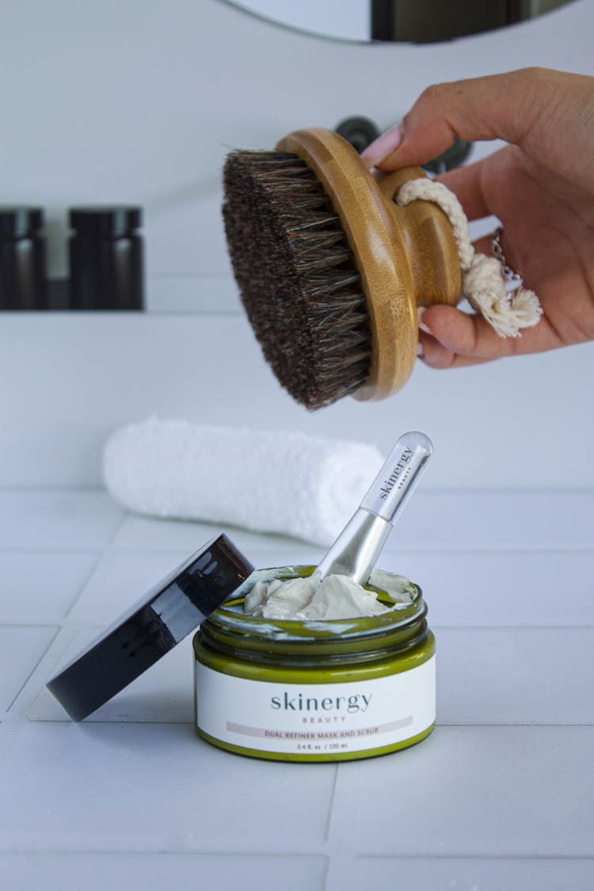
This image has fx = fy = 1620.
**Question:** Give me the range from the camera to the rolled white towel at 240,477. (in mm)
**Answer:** Approx. 720 mm

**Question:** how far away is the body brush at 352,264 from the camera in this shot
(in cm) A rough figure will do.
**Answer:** Approx. 58 cm

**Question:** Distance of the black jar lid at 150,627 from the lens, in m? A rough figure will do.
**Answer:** Approx. 0.50 m

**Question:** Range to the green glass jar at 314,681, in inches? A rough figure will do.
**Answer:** Approx. 19 in

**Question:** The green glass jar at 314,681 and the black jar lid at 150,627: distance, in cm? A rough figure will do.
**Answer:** Approx. 5 cm

